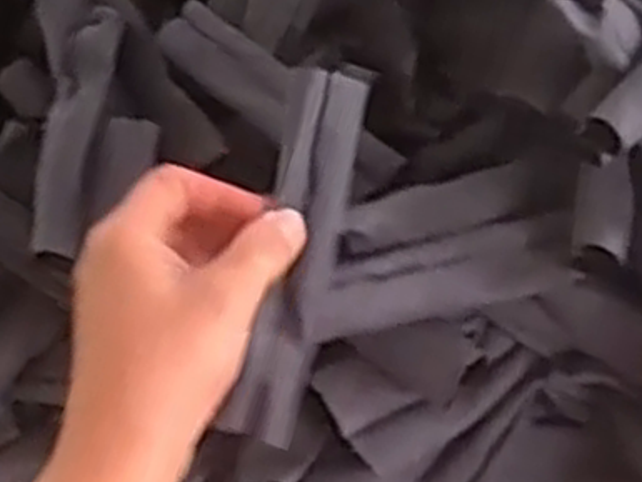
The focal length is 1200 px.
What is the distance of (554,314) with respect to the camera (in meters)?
0.56

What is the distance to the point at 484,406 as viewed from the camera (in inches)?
22.66

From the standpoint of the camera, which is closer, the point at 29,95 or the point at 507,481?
the point at 507,481

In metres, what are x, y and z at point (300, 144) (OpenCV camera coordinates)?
(-0.008, -0.039, 0.476)

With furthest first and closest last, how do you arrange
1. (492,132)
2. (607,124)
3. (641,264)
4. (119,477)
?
(492,132)
(641,264)
(607,124)
(119,477)

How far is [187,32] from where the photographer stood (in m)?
0.63

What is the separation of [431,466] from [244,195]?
0.18 m

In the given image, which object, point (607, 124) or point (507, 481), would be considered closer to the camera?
point (607, 124)

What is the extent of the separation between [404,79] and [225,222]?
0.17 metres

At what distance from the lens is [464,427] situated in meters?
0.57

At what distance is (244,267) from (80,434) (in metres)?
0.08

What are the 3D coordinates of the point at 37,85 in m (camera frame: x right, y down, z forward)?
(-0.162, -0.088, 0.676)

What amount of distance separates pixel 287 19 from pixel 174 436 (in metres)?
0.28

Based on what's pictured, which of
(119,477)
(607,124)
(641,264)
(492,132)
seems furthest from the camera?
(492,132)

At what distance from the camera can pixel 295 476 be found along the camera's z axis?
1.848 ft

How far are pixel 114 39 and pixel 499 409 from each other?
0.910 feet

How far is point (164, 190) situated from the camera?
1.506ft

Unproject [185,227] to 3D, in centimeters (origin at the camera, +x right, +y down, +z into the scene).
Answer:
(-5.4, -0.5, 47.3)

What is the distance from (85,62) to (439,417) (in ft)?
0.87

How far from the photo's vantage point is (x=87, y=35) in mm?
637

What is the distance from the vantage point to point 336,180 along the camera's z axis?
486 mm

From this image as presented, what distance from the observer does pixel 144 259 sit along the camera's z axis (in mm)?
434

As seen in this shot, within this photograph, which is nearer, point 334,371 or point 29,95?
point 334,371
